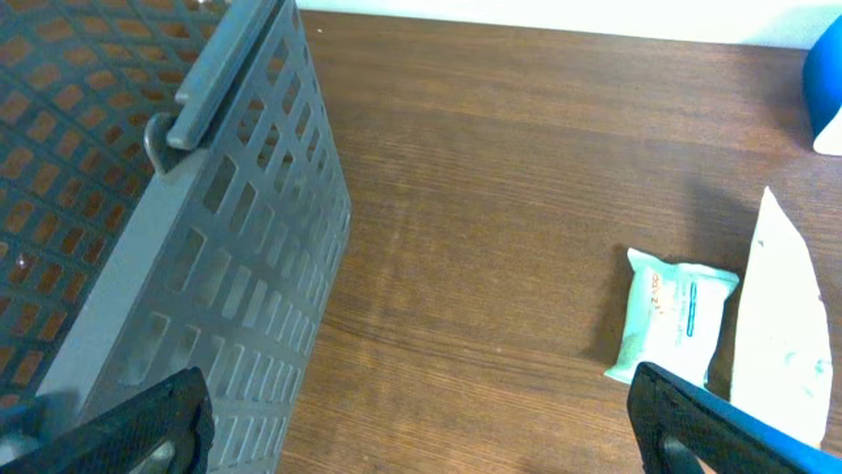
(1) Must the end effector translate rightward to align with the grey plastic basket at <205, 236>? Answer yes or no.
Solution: no
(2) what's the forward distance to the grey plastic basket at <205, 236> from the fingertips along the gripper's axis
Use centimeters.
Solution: 9.3
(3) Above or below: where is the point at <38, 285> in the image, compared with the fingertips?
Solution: above
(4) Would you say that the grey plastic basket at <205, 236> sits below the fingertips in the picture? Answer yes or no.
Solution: no
